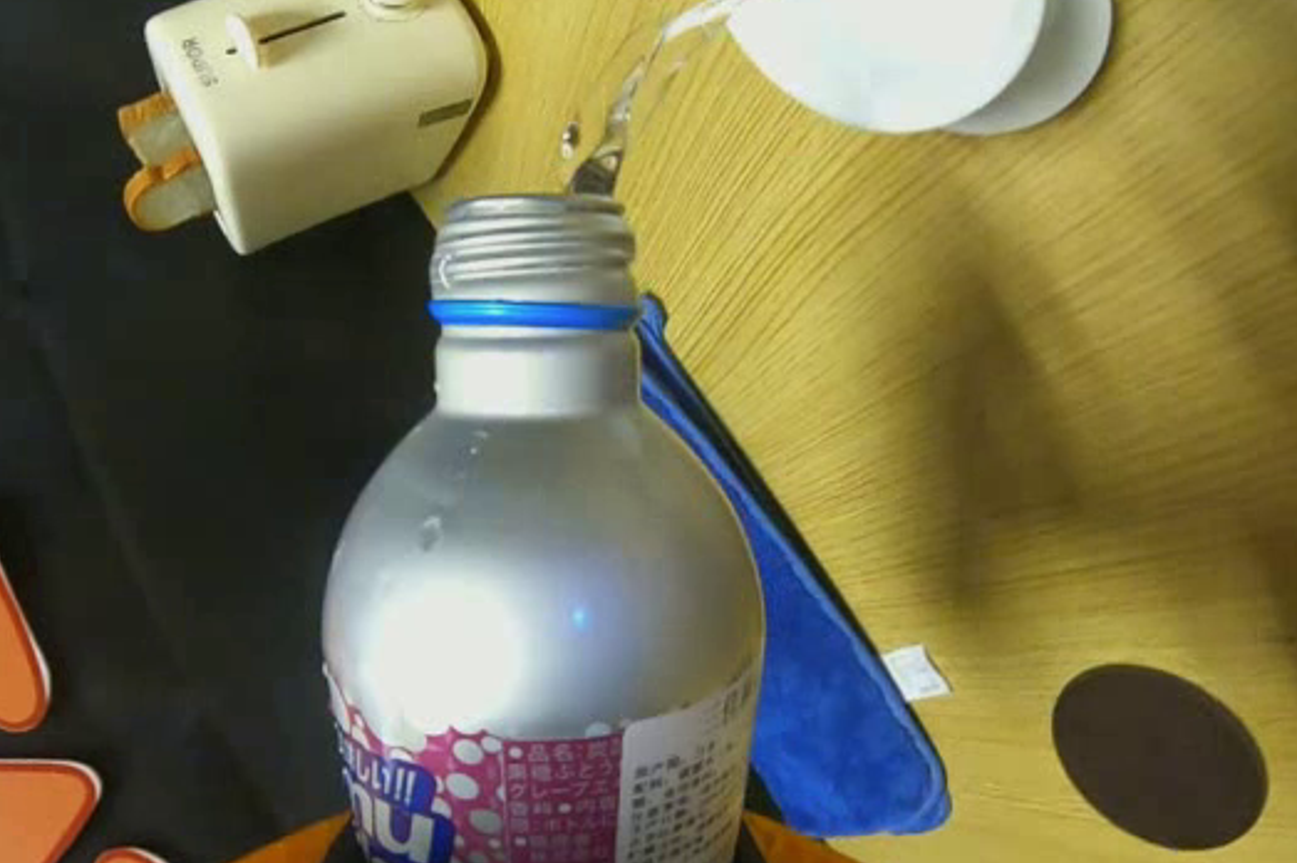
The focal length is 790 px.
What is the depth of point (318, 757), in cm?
46.2
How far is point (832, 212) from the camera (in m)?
0.226
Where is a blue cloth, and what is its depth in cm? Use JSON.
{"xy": [846, 755], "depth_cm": 37.2}
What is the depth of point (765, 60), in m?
0.147
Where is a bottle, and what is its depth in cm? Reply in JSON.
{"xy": [536, 593], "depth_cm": 8.7}
